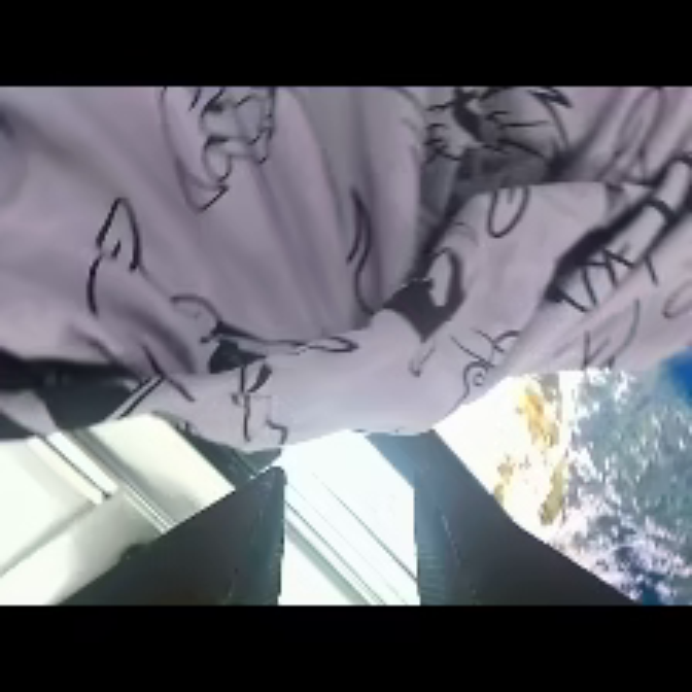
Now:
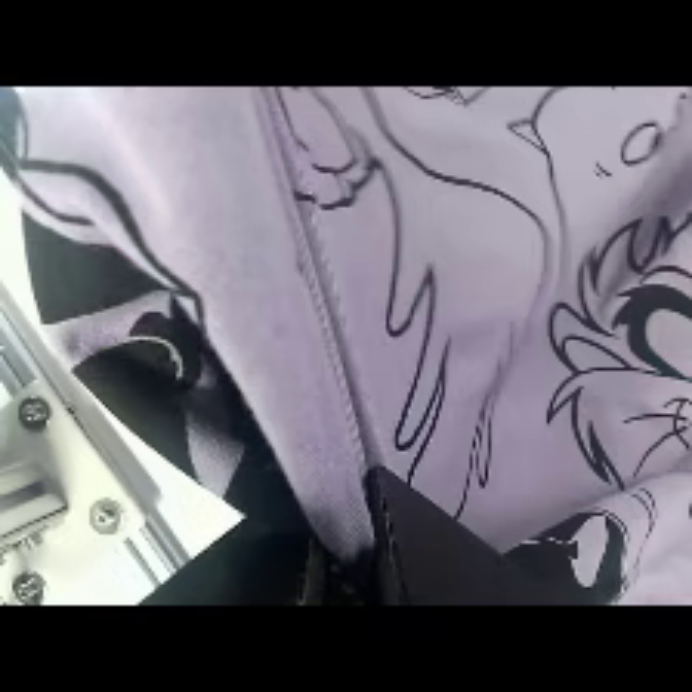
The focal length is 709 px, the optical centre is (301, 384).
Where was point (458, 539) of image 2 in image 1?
on the gripper
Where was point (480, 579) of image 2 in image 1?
on the gripper
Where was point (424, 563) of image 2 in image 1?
on the gripper
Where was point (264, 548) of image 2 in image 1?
on the gripper
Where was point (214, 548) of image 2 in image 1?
on the gripper
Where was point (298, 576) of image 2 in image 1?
on the gripper
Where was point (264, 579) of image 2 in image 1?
on the gripper
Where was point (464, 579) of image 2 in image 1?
on the gripper
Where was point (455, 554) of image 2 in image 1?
on the gripper
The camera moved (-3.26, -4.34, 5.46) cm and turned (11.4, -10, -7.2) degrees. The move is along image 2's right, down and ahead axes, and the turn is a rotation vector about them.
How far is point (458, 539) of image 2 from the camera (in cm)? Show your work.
Match in image 1: it moves with the camera, so can't triangulate
Estimated depth ≈ 12.5 cm
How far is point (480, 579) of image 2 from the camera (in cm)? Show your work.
Match in image 1: it moves with the camera, so can't triangulate
Estimated depth ≈ 10.8 cm
